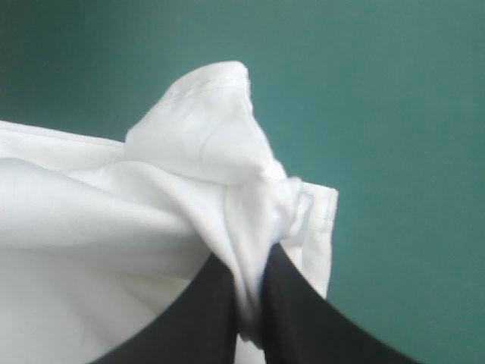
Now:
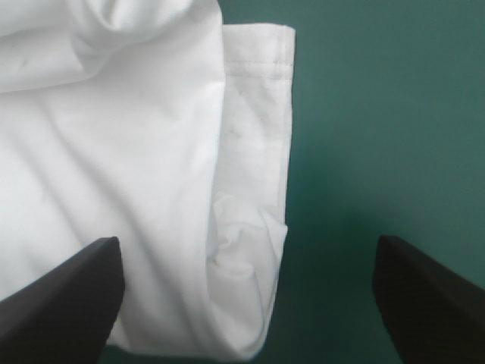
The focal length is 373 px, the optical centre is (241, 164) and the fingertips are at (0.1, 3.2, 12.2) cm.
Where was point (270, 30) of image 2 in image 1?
[324, 192]
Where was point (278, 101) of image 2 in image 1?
[323, 252]
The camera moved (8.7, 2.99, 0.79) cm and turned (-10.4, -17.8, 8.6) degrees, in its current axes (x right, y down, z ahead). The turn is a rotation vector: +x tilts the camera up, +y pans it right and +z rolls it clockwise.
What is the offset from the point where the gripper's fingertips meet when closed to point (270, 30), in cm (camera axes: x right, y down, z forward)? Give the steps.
Same point in image 1: (324, 192)
Lens distortion: small
Without the rotation = (324, 192) rotated by (10.4, 17.8, -8.6) degrees = (459, 99)
Disparity in x = 459 - 270 = 189 px
Pixels from centre = 459 - 241 = 218 px
Depth = (focal length * move right - pixels from centre * move ahead) / disparity = (373 * 8.7 - 218 * 0.79) / 189 = (3245.1 - 172.22) / 189 = 3072.88 / 189 = 16.3 cm
Right of the camera = (x - centre x) * depth / focal length = (270 - 241) * 16.3 / 373 = 1.3 cm
Down from the camera = (y - centre y) * depth / focal length = (30 - 164) * 16.3 / 373 = -5.9 cm
From the fingertips = (right, down, depth) - fingertips = (1.3, -5.9, 16.3) - (0.1, 3.2, 12.2) = (1.2, -9.1, 4.1) cm
Between the fingers? no
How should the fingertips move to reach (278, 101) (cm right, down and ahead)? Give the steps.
Same point in image 1: (323, 252)
Lens distortion: small
Without the rotation = (323, 252) rotated by (10.4, 17.8, -8.6) degrees = (463, 165)
Disparity in x = 463 - 278 = 185 px
Pixels from centre = 463 - 241 = 222 px
Depth = (focal length * move right - pixels from centre * move ahead) / disparity = (373 * 8.7 - 222 * 0.79) / 185 = (3245.1 - 175.38) / 185 = 3069.72 / 185 = 16.6 cm
Right of the camera = (x - centre x) * depth / focal length = (278 - 241) * 16.6 / 373 = 1.6 cm
Down from the camera = (y - centre y) * depth / focal length = (101 - 164) * 16.6 / 373 = -2.8 cm
From the fingertips = (right, down, depth) - fingertips = (1.6, -2.8, 16.6) - (0.1, 3.2, 12.2) = (1.5, -6.0, 4.4) cm
Between the fingers? no
